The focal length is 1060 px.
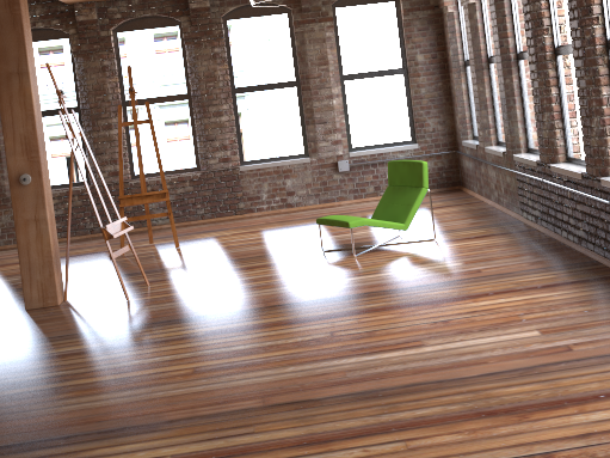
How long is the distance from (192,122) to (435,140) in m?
3.30

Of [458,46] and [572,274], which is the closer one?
[572,274]

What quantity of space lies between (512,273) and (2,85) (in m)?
4.66

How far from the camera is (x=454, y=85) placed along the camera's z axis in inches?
549

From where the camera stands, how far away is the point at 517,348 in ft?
20.3

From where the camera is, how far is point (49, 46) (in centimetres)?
1421

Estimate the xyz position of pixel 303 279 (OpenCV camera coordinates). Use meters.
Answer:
(-0.01, 0.43, 9.30)

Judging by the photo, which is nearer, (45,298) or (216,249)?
(45,298)

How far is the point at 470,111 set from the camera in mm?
13782

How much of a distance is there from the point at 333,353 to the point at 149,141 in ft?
27.2

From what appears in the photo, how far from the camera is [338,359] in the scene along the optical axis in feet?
21.4

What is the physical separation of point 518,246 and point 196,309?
9.61 ft

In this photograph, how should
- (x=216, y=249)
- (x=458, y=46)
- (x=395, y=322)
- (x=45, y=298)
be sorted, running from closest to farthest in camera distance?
(x=395, y=322), (x=45, y=298), (x=216, y=249), (x=458, y=46)

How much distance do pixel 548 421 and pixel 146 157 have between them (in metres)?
10.2

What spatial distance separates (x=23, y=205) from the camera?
9.47 metres

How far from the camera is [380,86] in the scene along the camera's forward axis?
47.3 ft

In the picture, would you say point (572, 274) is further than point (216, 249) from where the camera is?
No

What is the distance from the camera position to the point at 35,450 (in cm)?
561

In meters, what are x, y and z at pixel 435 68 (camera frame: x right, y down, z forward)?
(1.77, -2.18, 14.24)

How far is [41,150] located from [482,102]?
5.35m

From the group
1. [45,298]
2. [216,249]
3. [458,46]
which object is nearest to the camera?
[45,298]

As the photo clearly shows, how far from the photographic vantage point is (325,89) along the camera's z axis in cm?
1423

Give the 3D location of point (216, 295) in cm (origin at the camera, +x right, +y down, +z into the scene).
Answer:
(-73, 55, 907)
